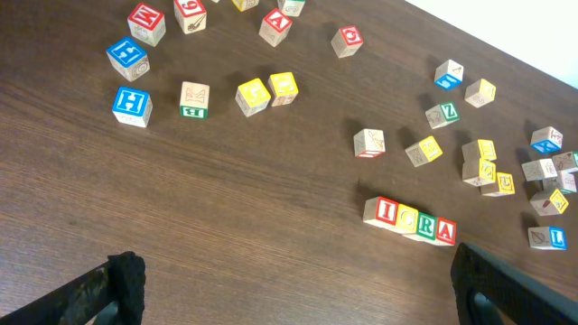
Question: So how far away from us is point 186,134 in this picture?
[1] 581 millimeters
[2] 348 millimeters
Answer: 2

Question: So how far away from us is point 316,278 in this picture?
[1] 642 millimeters
[2] 347 millimeters
Answer: 2

Question: So how far away from us is point 321,137 in this picture?
[1] 236 millimeters
[2] 1152 millimeters
[3] 400 millimeters
[4] 679 millimeters
Answer: 3

Question: So how far away from us is point 530,226 in this picture?
[1] 262 millimeters
[2] 146 millimeters
[3] 840 millimeters
[4] 469 millimeters
Answer: 4

Question: So how far away from us is point 319,139 in this picture?
[1] 399 millimeters
[2] 280 millimeters
Answer: 1

